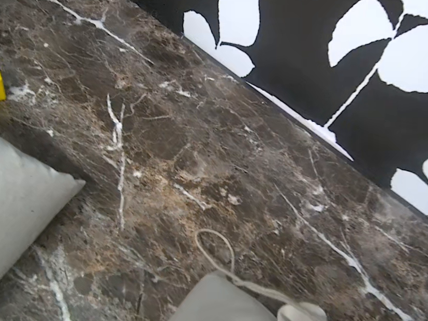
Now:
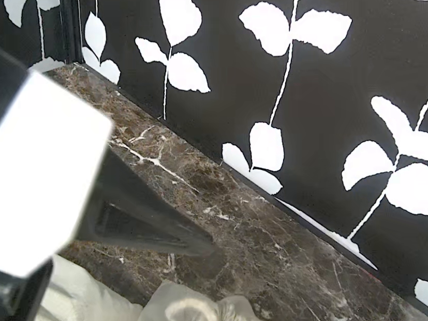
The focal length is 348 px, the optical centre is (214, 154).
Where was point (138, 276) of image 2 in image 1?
[74, 153]
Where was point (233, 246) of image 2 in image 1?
[195, 126]
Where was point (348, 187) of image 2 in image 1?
[334, 62]
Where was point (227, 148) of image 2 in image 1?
[189, 18]
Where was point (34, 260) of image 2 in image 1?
moved
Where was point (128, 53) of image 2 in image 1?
out of view
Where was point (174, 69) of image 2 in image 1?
out of view
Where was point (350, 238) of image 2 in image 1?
[327, 126]
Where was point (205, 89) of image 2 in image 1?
out of view
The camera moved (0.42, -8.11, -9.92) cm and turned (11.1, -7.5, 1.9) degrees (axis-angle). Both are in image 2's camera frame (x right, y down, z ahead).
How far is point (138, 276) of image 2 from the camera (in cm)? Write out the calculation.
Same point in image 1: (74, 153)
Lens distortion: small, but non-square pixels can throw off triangulation
Depth ≈ 47.2 cm
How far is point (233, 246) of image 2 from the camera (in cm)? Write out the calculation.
Same point in image 1: (195, 126)
Lens distortion: small, but non-square pixels can throw off triangulation
Depth ≈ 53.6 cm
